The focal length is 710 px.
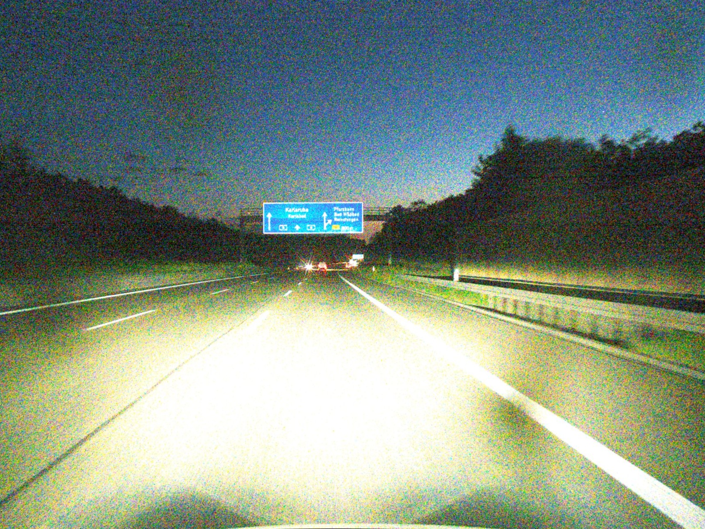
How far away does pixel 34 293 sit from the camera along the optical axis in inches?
959

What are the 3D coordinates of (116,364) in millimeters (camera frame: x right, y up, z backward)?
(-3508, -1417, -10466)

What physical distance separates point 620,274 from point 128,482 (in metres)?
16.3

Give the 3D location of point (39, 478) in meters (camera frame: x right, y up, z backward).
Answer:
(-2.22, -1.44, -4.99)

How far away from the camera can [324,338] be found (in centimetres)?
1472

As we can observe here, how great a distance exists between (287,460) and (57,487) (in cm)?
174

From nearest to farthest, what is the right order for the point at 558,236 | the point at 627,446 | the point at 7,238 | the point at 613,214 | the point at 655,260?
1. the point at 627,446
2. the point at 655,260
3. the point at 613,214
4. the point at 558,236
5. the point at 7,238

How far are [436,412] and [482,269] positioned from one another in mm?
27448

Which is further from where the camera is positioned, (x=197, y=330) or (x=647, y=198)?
(x=647, y=198)

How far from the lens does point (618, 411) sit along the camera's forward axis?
25.7 feet

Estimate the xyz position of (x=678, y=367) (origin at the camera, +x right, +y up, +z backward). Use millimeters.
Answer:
(4991, -1507, -11056)

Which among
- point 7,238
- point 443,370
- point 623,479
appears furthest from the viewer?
point 7,238

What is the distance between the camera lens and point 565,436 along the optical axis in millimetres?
6526

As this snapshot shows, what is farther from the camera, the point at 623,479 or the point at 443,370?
the point at 443,370

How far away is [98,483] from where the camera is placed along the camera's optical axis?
16.2 feet

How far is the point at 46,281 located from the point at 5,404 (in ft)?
64.1

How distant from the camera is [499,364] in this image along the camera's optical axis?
1121cm

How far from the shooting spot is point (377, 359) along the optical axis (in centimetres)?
1156

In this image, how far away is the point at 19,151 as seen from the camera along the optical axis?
7766cm

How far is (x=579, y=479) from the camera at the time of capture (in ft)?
17.5

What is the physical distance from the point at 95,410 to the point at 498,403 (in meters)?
4.36

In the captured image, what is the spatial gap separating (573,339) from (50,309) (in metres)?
15.5
